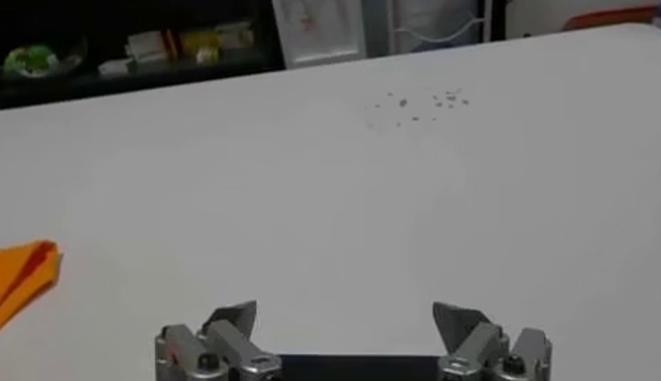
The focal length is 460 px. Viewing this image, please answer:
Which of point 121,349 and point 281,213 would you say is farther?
point 281,213

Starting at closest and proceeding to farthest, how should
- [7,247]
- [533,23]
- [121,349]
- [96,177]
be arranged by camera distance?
1. [121,349]
2. [7,247]
3. [96,177]
4. [533,23]

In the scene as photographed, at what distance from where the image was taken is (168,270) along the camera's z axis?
0.37 meters

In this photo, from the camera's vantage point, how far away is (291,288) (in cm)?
33.6

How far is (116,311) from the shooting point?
343 millimetres

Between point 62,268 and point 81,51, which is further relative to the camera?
point 81,51

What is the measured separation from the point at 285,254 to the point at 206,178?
15.8 cm

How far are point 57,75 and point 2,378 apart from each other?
1876mm

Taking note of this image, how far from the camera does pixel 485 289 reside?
0.31m

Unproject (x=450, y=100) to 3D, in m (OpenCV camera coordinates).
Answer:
(0.136, -0.102, 0.531)

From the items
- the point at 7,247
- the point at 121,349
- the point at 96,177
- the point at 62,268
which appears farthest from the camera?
the point at 96,177

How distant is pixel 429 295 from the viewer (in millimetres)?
312

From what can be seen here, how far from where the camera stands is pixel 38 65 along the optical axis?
1828mm

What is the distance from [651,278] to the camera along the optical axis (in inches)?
11.60

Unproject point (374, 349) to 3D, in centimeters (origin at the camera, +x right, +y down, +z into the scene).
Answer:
(2.7, 9.8, 28.4)

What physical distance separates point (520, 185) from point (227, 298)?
257mm

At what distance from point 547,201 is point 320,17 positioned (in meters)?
1.41

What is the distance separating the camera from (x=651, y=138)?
414mm

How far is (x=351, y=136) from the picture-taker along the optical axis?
1.650 ft

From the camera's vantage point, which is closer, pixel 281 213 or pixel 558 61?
pixel 281 213

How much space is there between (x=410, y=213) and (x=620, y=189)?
16.6cm

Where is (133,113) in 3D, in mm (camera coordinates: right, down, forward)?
(-280, -109, 650)

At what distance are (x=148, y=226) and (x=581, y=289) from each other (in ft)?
1.17
